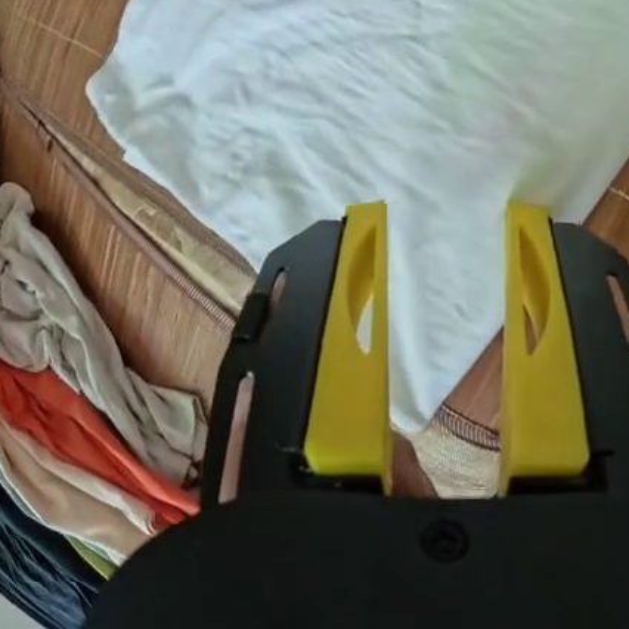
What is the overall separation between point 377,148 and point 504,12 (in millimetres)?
105

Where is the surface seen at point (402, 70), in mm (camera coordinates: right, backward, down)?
(44, -204, -136)

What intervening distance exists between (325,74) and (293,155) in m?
0.056

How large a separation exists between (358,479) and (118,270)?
0.418 metres

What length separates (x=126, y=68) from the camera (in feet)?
1.089

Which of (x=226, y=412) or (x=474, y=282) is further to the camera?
(x=474, y=282)

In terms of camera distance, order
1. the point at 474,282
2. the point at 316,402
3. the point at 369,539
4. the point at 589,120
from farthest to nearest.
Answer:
the point at 474,282
the point at 589,120
the point at 316,402
the point at 369,539

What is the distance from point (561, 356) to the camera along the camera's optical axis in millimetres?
71

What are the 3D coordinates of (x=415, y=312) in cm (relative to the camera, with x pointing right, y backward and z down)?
(5.8, -23.8, -0.1)

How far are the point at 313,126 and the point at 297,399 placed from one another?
0.204 m

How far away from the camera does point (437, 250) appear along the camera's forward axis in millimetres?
220

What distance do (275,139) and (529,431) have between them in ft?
0.816

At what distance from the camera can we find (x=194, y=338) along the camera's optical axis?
391 millimetres

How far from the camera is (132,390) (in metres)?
0.439

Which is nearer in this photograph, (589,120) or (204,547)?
(204,547)

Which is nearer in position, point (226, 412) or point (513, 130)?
point (226, 412)

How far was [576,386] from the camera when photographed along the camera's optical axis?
0.067m

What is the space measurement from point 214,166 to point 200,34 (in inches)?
4.12

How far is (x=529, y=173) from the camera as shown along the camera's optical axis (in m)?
0.183

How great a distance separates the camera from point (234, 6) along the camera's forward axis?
254mm

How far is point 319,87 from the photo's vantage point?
0.234 meters

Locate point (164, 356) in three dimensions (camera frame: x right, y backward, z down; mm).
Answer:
(-152, -424, 46)

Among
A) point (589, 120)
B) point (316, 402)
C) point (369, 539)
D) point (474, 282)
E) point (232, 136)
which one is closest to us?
point (369, 539)
